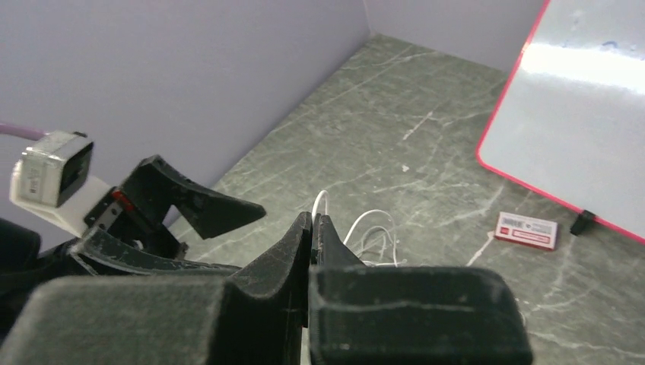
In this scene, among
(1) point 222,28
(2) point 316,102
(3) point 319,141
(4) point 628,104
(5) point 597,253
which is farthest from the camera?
(2) point 316,102

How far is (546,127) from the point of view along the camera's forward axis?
1.457 feet

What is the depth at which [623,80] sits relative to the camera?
0.383 metres

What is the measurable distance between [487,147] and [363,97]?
29.6 centimetres

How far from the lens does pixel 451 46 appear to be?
67.1cm

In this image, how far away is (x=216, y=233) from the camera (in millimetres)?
344

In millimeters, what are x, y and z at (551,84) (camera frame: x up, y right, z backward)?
(129, 297, -436)

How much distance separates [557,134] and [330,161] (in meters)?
0.370

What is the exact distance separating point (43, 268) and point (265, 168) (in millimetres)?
470

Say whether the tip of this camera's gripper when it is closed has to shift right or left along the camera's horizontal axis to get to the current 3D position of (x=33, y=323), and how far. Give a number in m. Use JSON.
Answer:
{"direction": "left", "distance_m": 0.022}

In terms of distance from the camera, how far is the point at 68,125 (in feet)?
1.711

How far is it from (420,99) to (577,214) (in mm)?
331

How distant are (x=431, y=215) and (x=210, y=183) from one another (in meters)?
0.488

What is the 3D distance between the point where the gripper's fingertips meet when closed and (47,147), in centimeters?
20.1

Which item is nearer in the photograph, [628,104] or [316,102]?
[628,104]

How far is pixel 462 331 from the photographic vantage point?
3.0 centimetres

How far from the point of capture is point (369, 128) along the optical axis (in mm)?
656

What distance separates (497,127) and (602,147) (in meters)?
0.129

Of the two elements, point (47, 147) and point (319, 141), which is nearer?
point (47, 147)

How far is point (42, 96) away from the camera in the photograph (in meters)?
0.486

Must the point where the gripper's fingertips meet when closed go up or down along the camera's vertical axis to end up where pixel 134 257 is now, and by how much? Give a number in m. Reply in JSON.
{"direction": "down", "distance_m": 0.034}

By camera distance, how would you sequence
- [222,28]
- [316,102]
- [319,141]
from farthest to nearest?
[316,102], [319,141], [222,28]

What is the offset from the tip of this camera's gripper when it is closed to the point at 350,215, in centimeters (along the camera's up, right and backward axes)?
(-4.1, 4.3, -41.7)

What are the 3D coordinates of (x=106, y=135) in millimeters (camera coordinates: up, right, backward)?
(78, -383, -566)

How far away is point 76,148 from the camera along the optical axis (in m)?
0.228

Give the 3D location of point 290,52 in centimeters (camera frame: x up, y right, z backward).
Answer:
(28.1, -8.2, -71.8)

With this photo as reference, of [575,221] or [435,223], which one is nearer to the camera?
[575,221]
